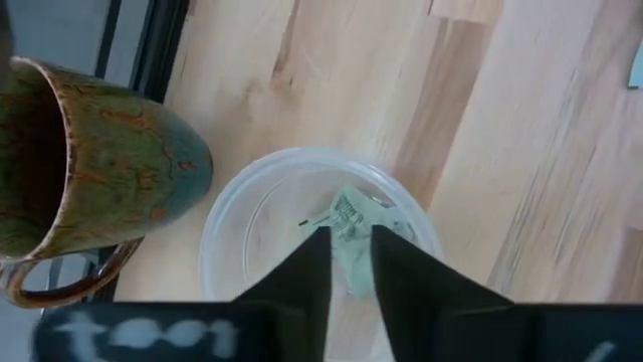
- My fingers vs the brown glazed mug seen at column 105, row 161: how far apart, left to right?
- Left 11.3 centimeters.
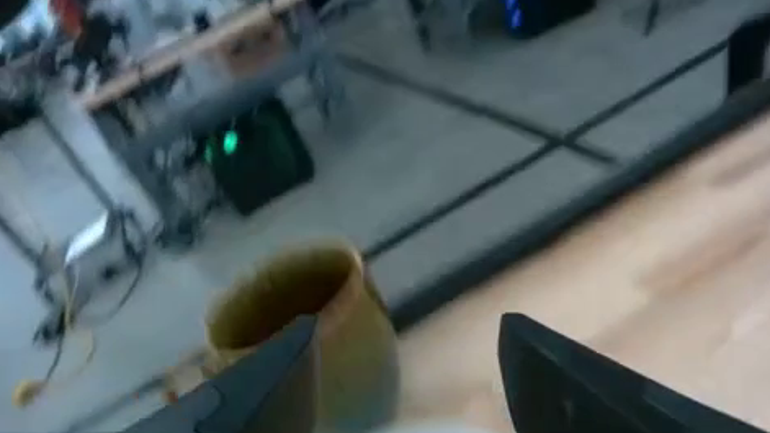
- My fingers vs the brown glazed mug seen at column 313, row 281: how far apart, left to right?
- Left 4.5 centimeters.
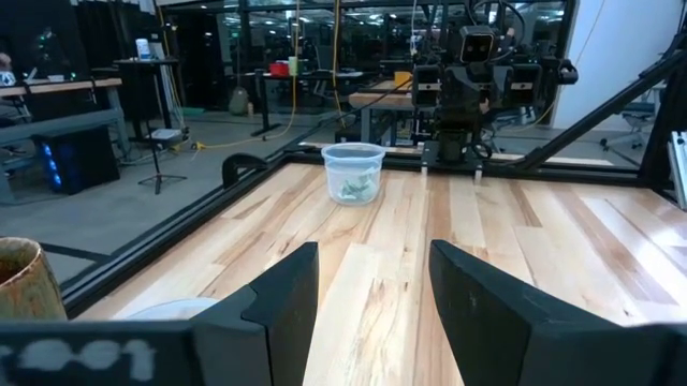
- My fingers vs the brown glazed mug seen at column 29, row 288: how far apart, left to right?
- Left 21.1 centimeters.
